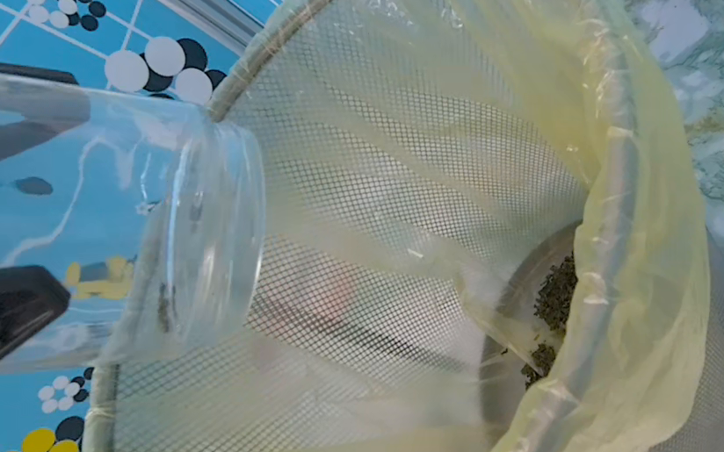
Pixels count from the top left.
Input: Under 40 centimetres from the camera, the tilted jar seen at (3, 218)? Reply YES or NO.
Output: YES
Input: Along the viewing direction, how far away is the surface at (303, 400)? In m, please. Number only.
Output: 0.367
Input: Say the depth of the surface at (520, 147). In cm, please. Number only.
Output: 37.9
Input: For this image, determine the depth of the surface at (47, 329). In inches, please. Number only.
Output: 7.7
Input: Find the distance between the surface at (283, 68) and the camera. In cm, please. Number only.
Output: 33.3
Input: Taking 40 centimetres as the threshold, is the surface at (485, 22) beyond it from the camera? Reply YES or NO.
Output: NO
